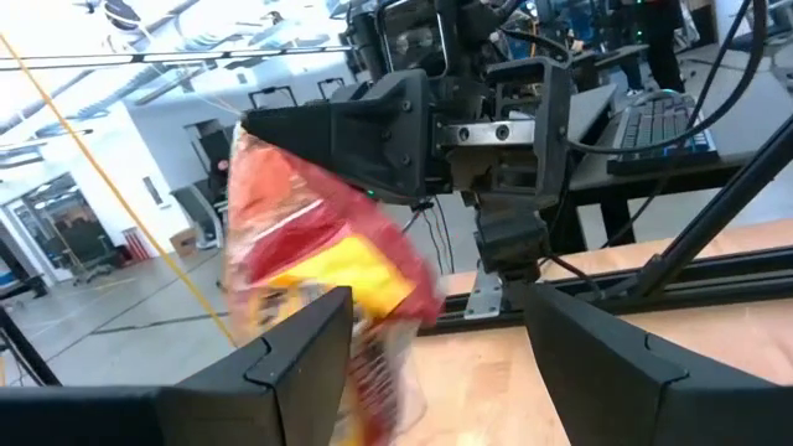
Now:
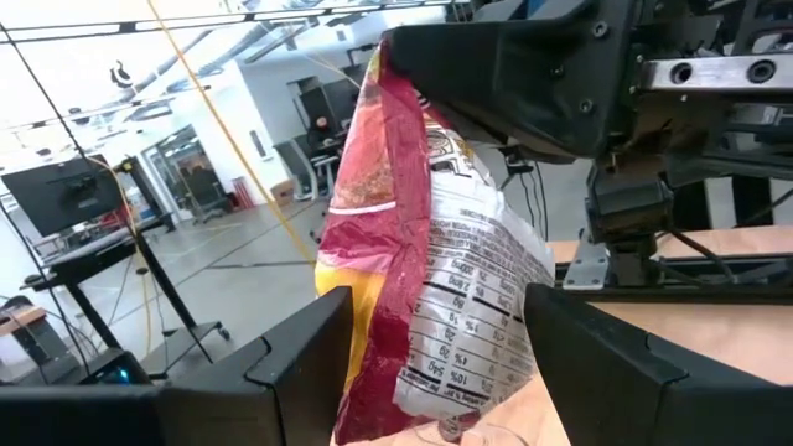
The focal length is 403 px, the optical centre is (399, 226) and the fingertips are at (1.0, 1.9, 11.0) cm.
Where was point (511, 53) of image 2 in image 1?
[344, 125]
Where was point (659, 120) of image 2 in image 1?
[480, 166]
